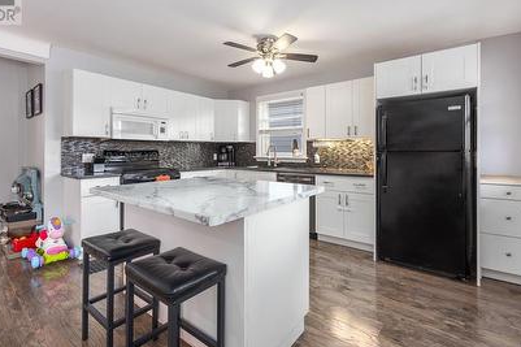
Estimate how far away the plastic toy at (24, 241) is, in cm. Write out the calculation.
Endpoints: (10, 245), (37, 238)
True size ≈ 33.4 cm
Size in pixels = sqrt((37 - 10)^2 + (245 - 238)^2) = 28 px
Focal length ≈ 260 px
Depth = focal length * true size / size in pixels = 260 * 33.4 / 28 = 310.1 cm
